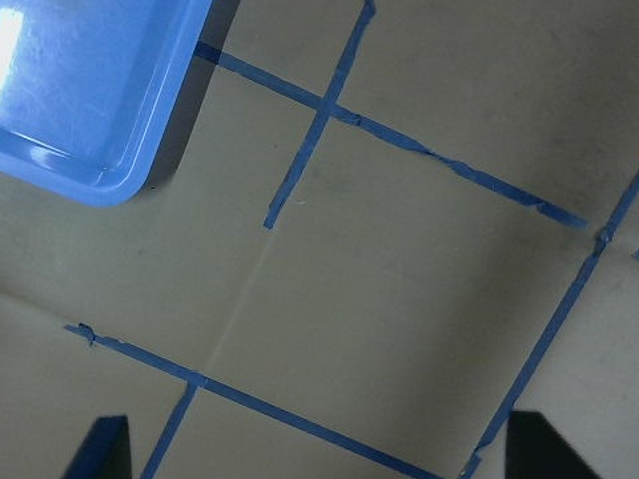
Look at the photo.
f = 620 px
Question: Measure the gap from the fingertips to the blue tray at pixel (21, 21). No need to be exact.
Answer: About 15 in.

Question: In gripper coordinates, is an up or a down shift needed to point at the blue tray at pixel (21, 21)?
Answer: Up.

